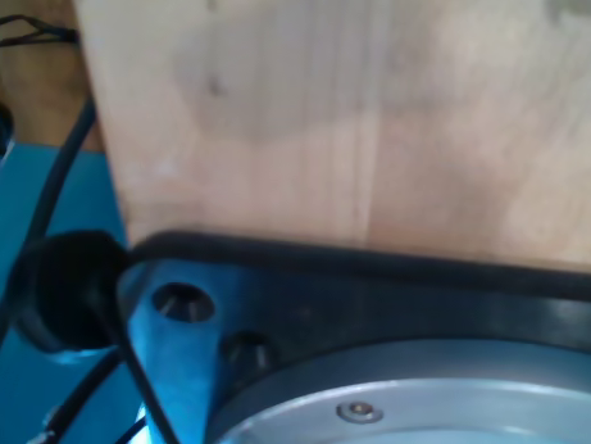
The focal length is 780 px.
The distance between the camera and the point at [333, 161] comes out to 0.123 m.
From where the picture was taken, the silver flange at [477, 439] is about 0.137 m away.
The front-to-back separation from the pale wood board at [387, 80] back to the black base plate at [413, 285] is 0.023 m.
Of the point at [423, 211] and the point at [459, 44], the one in front from the camera's view is the point at [459, 44].
Looking through the camera, the point at [432, 36] is about 0.105 m away.
By my estimate, the point at [580, 257] is 0.132 m from the camera.
